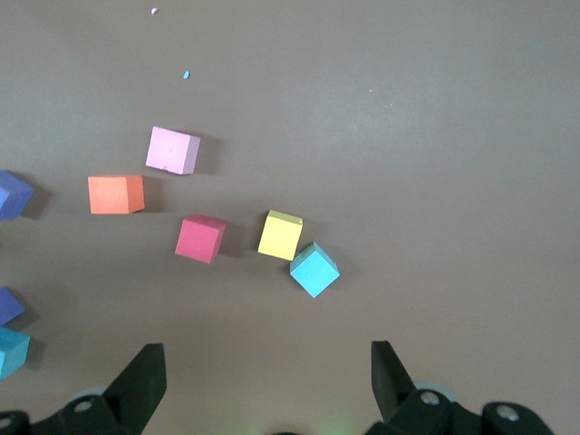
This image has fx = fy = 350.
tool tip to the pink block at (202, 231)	42.4cm.
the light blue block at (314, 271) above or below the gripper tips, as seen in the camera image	Above.
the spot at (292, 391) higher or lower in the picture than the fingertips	Lower.
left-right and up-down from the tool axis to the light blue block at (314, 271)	Right by 5.1cm, then down by 7.2cm.
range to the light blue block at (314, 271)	57.1cm.
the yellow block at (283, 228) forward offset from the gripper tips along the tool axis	39.8cm.
